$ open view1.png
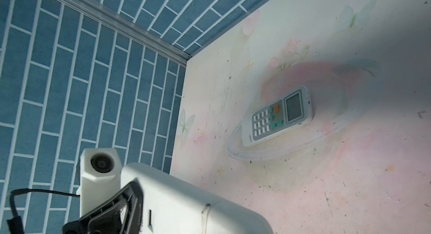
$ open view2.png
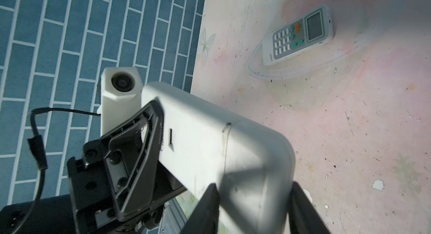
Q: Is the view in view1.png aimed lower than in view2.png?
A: no
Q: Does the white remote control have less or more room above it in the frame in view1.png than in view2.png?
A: more
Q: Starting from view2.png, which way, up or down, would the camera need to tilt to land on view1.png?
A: up
